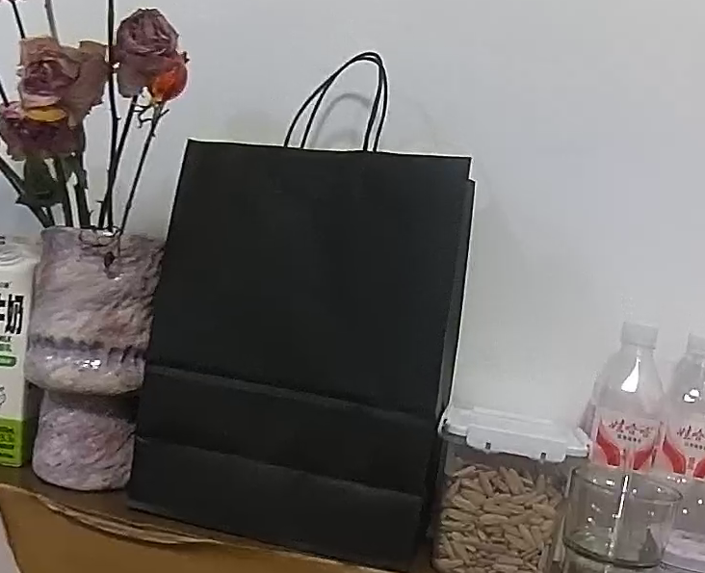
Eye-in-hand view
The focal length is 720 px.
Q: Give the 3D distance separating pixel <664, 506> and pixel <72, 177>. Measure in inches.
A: 22.6
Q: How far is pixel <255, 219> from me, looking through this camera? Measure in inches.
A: 23.5
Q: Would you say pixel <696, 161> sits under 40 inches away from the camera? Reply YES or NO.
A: YES
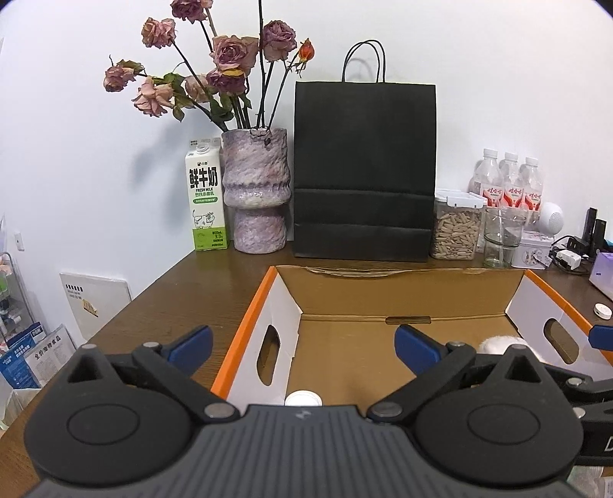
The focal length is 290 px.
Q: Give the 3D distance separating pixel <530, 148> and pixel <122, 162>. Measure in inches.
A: 42.0
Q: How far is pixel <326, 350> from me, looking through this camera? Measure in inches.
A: 11.5
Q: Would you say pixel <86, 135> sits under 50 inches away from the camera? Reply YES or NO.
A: YES
